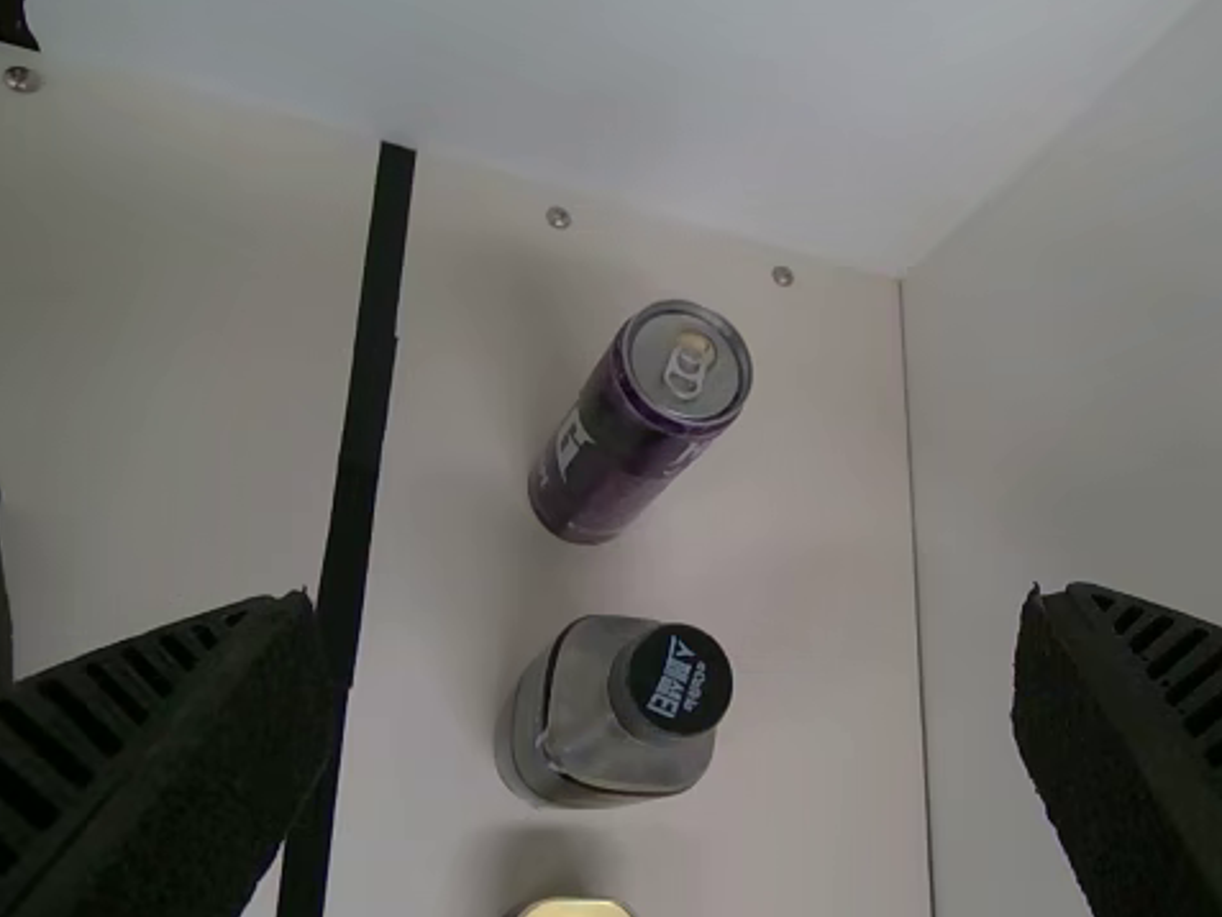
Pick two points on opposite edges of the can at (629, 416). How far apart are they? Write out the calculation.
Actual span ≈ 5.3 cm
Opposite edges: (590, 377), (682, 470)
Apparent span = √((682 - 590)² + (470 - 377)²) = 131 px
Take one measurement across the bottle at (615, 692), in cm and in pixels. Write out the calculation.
Actual span ≈ 6.9 cm
Opposite edges: (605, 804), (622, 618)
Apparent span = √((622 - 605)² + (804 - 618)²) = 187 px
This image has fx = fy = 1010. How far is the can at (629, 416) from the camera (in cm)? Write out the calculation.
Depth = focal length · actual span / apparent span = 1010 · 5.3 / 131 = 40.9 cm
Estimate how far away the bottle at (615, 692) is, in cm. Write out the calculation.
Depth = focal length · actual span / apparent span = 1010 · 6.9 / 187 = 37.3 cm
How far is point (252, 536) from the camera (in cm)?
45.0
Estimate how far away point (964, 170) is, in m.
0.563
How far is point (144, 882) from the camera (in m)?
0.072
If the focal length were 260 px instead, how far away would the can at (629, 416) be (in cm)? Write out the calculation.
Depth = focal length · actual span / apparent span = 260 · 5.3 / 131 = 10.5 cm
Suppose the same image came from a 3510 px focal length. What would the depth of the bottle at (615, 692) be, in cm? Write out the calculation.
Depth = focal length · actual span / apparent span = 3510 · 6.9 / 187 = 129.5 cm
